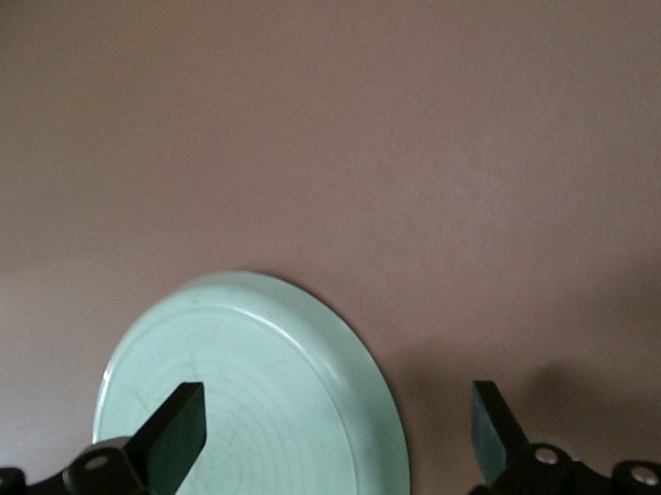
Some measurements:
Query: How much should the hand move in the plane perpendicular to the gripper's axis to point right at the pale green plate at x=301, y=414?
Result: 18 mm left; 26 mm down
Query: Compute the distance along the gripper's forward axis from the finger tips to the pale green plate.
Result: 31 mm
